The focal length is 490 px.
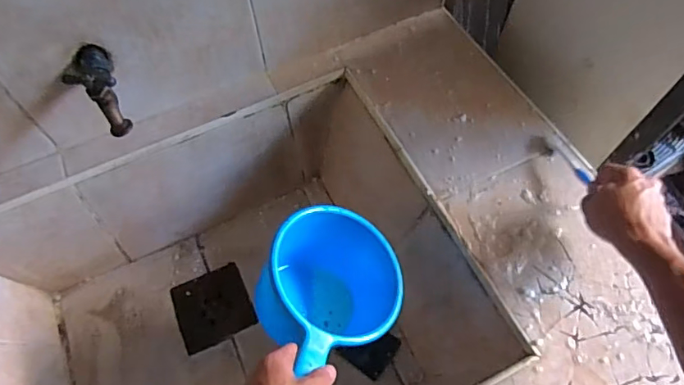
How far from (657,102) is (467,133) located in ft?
0.774

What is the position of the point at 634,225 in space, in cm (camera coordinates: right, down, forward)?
(26.9, 3.1, 45.2)

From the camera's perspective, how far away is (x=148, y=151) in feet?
2.211

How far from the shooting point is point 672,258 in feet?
1.357

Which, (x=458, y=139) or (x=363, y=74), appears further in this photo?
(x=363, y=74)

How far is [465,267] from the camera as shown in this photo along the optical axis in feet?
1.910

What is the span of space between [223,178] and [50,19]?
322mm

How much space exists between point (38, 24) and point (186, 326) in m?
0.443

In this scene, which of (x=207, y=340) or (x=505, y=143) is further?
(x=207, y=340)

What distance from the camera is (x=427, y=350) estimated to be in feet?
2.139

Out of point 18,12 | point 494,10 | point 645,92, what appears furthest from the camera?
point 494,10

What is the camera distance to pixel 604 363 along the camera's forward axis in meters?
0.501

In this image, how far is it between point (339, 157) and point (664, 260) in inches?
18.52

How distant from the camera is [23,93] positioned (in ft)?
1.914

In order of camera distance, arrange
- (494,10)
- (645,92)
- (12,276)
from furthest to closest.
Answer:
1. (494,10)
2. (12,276)
3. (645,92)

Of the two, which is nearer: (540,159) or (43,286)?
(540,159)

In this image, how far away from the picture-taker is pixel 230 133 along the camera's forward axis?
2.346 ft

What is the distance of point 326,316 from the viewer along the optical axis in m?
0.617

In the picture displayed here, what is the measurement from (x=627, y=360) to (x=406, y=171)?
321 mm

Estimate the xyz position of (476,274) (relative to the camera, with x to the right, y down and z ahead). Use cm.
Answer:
(15.3, 9.4, 56.0)

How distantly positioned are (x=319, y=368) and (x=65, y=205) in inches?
17.78

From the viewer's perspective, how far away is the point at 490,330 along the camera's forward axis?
56.1 cm

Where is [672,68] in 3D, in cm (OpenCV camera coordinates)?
(39.2, -14.7, 58.3)
